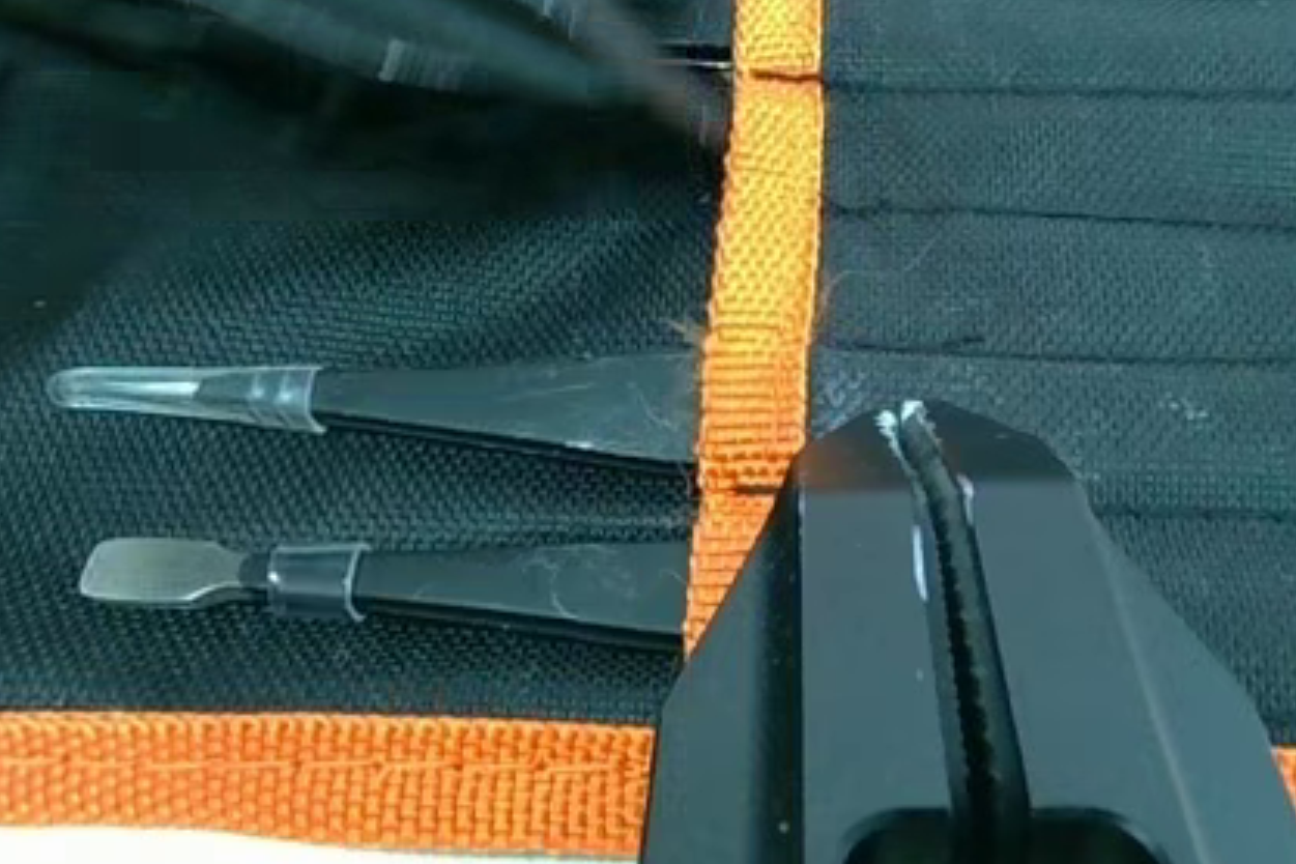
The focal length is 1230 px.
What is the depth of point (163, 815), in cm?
9.7
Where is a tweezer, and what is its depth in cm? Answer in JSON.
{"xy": [623, 408], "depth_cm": 11.1}
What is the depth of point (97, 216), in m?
0.129
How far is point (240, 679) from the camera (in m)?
0.100
